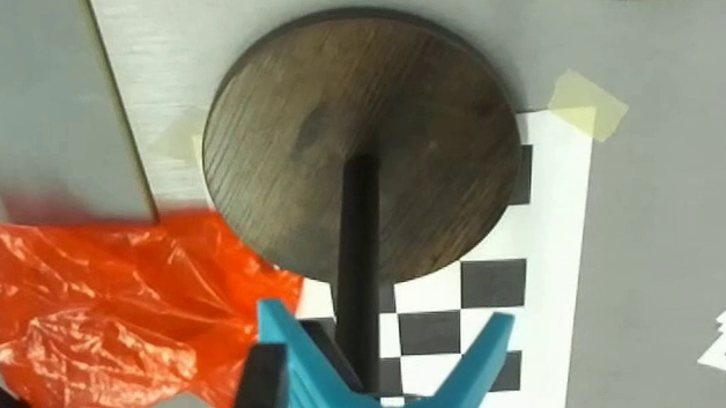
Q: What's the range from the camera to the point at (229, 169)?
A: 457 mm
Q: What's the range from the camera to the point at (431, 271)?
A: 495 mm
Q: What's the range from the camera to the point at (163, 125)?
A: 459 mm
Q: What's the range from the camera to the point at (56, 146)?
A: 462 mm
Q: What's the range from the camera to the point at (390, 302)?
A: 532 mm
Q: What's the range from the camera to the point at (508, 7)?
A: 418 mm
